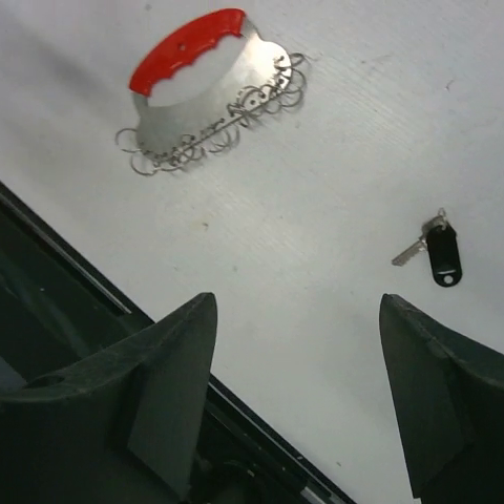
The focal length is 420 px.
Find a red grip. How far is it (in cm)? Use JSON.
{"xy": [198, 36], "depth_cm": 33.3}
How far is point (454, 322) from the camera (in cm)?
32.0
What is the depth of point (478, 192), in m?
0.304
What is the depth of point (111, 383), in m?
0.071
